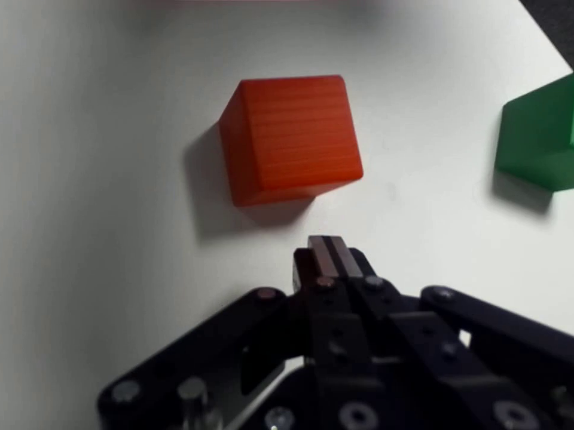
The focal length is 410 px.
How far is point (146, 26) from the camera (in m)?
0.22
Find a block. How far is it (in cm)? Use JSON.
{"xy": [287, 132], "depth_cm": 17.7}
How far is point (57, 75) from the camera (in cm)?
20.3
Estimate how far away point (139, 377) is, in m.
0.09
